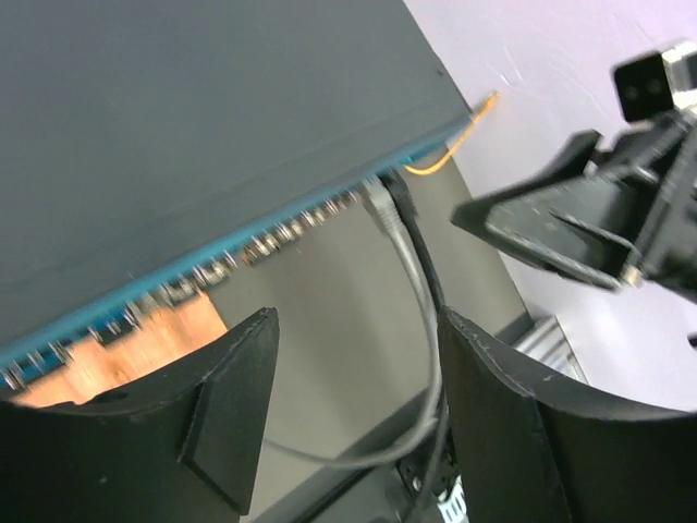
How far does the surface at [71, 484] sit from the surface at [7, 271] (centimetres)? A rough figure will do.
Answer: 12 cm
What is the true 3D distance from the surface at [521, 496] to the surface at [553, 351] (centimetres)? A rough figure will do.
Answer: 75 cm
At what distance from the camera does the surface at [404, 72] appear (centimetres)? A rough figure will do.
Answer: 24 cm
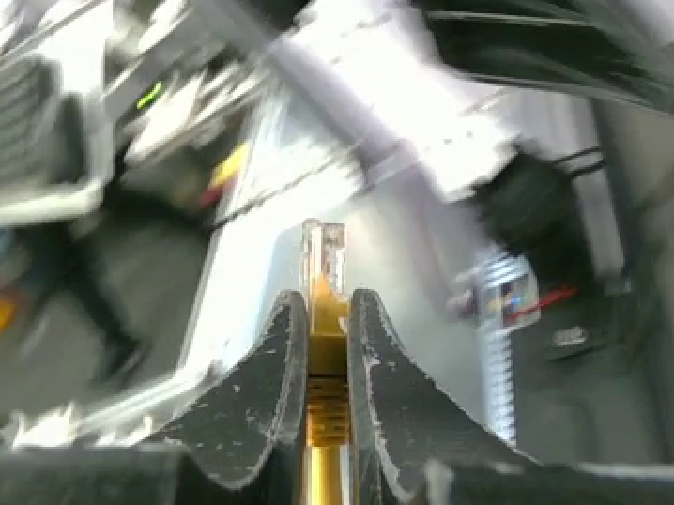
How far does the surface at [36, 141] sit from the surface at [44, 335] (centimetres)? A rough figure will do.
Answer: 303 cm
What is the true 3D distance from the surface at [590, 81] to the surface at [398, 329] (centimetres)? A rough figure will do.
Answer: 59 cm
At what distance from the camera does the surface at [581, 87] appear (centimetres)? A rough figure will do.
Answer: 21 cm
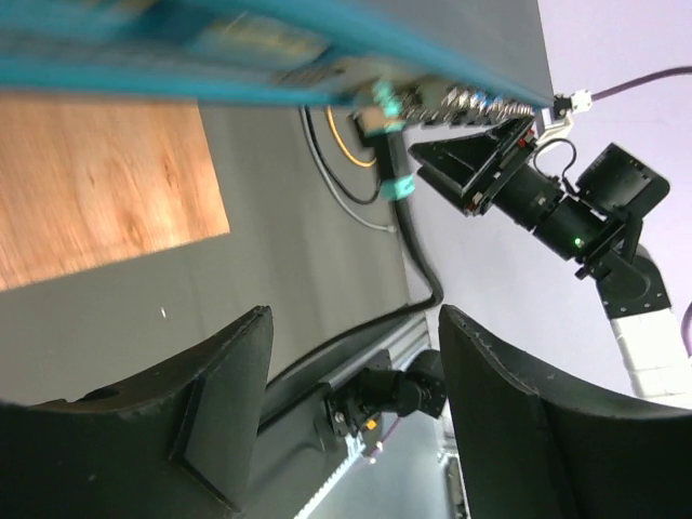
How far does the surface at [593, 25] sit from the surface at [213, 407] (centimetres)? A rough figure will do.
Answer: 85 cm
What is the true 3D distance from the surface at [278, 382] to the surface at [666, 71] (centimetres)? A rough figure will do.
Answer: 74 cm
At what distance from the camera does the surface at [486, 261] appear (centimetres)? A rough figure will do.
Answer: 85 cm
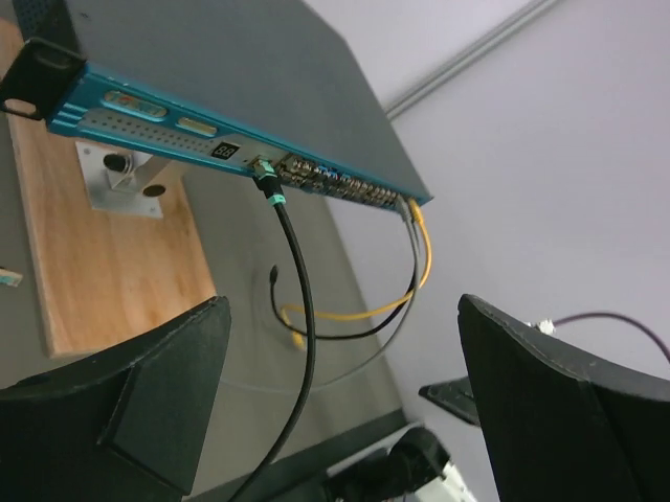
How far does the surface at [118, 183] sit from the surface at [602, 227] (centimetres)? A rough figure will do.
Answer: 85 cm
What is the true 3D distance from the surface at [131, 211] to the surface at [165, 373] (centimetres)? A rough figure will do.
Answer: 50 cm
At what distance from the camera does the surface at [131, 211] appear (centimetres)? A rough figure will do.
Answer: 53 cm
